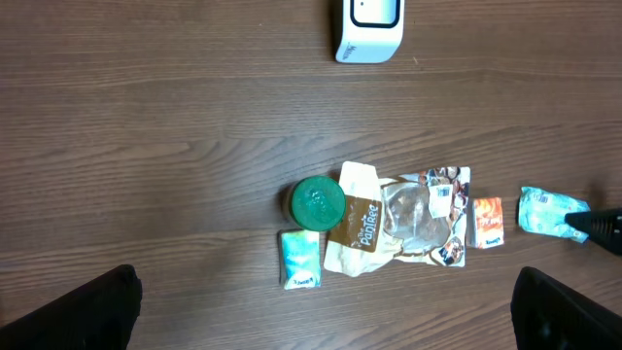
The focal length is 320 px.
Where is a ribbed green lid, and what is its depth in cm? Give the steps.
Position in the image: (318, 197)
Endpoints: (291, 203), (345, 203)
Size in the image = 345 - 291 = 54 px
Actual size ~ 6.5 cm
Distance from the camera = focal length * actual size / size in the image = 320 * 6.5 / 54 = 38.5 cm
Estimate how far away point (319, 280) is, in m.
0.420
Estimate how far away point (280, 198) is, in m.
0.446
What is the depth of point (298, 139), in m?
0.459
